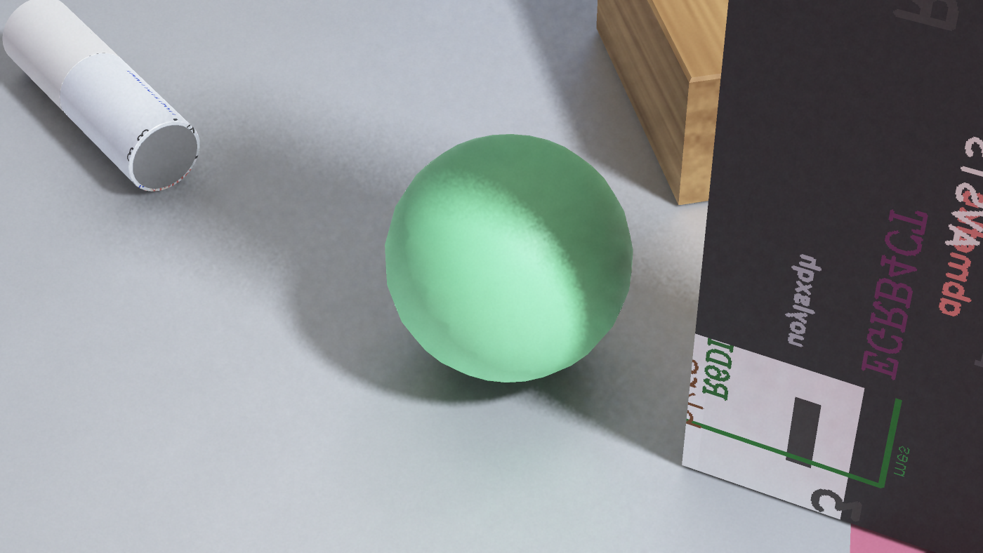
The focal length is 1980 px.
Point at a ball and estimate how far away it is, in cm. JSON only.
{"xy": [508, 257], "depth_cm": 42.6}
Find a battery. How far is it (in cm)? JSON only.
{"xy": [101, 94], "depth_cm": 51.3}
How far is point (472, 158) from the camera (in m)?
0.438
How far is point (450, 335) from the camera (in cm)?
43.6
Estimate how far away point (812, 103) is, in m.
0.366
